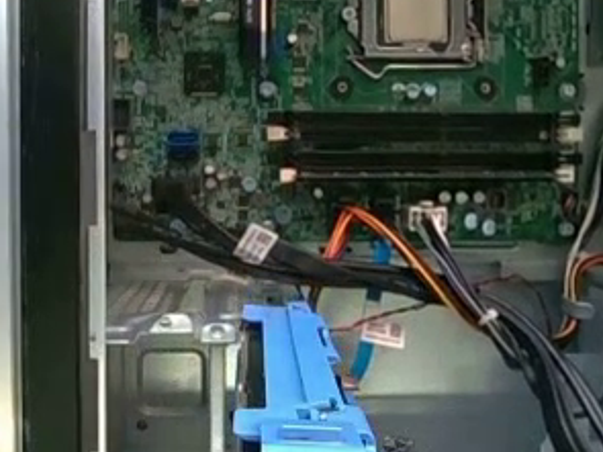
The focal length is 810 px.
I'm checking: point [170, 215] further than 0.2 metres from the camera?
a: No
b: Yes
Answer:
b
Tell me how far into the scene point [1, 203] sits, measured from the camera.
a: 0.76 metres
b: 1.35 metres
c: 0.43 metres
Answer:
c
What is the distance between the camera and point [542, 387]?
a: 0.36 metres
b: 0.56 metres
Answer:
a
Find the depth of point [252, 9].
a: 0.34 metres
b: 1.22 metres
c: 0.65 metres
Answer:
a
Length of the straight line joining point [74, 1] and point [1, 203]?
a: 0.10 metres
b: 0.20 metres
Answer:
b
